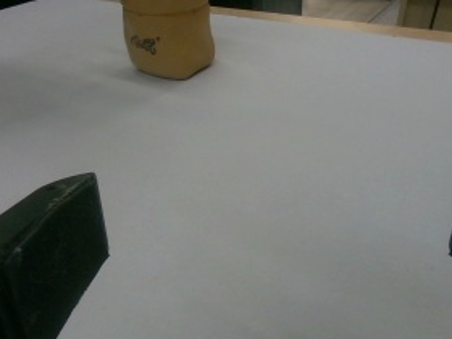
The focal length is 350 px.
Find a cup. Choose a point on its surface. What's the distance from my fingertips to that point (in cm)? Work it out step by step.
Where the fingertips would meet: pixel (280, 214), depth ≈ 11.2 cm
Cup: pixel (168, 41), depth ≈ 30.4 cm
Ahead = object depth - fingertip depth = 30.4 - 11.2 = 19.2 cm
Right of the fingertips ≈ -8.2 cm
Down from the fingertips ≈ -13.9 cm
Total distance = sqrt(ahead^2 + right^2 + down^2) = sqrt(19.2^2 + (-8.2)^2 + (-13.9)^2) = 25.1 cm
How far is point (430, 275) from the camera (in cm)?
15.4
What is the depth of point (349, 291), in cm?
15.2
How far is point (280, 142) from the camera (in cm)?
24.0
